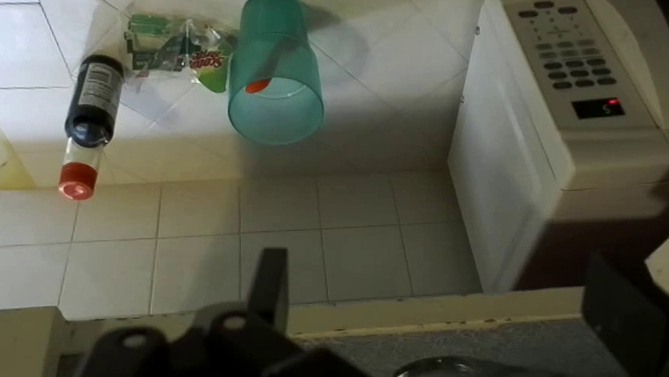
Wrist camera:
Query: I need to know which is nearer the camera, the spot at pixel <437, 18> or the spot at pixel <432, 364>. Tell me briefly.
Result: Closer: the spot at pixel <432, 364>
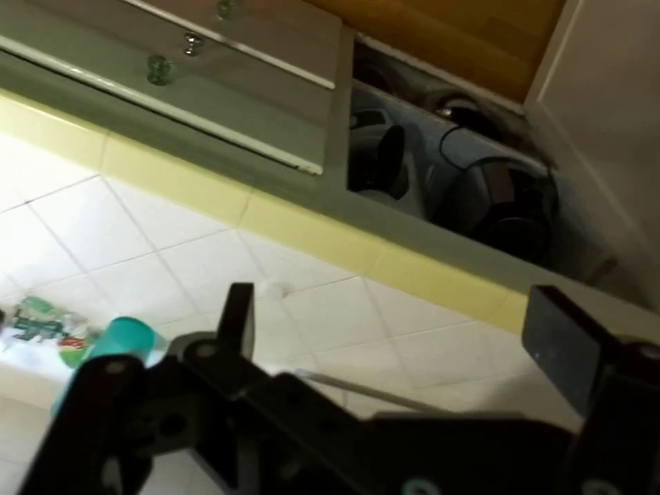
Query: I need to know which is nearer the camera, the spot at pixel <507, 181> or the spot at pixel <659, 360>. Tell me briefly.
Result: Closer: the spot at pixel <659, 360>
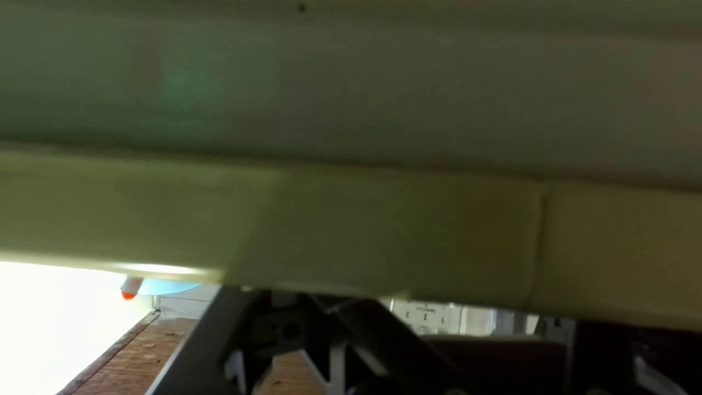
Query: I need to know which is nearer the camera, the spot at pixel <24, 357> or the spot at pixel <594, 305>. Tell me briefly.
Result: Closer: the spot at pixel <594, 305>
